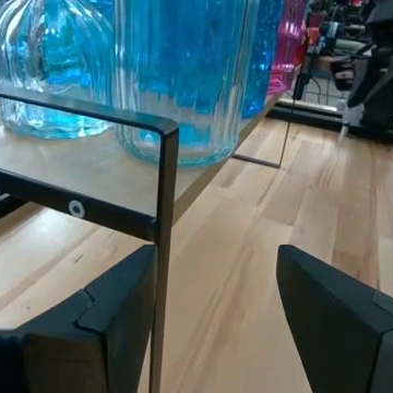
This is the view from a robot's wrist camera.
Estimate how far from the lens the corner leg at (162, 218) is. In inches, please. A rough figure will do.
Answer: approximately 5in
Give me the range from the camera to the surface at (296, 275). In inches, please. A rough figure will do.
Answer: approximately 4in
Please tell me whether the surface at (390, 278) or the surface at (86, 124) is farther from the camera.
Answer: the surface at (390, 278)
Check if the surface at (210, 330) is closer to camera than the surface at (112, 132). Yes or no?
Answer: no
the surface at (389, 174) vs the surface at (94, 167), which is further away
Answer: the surface at (389, 174)
How far from the surface at (296, 275) is the corner leg at (162, 218)? In inches, please. A rough figure will do.
Answer: approximately 2in
What's the length of the vector from the surface at (94, 167) to the surface at (210, 330)? In inches, please. A rough figure will do.
Answer: approximately 6in
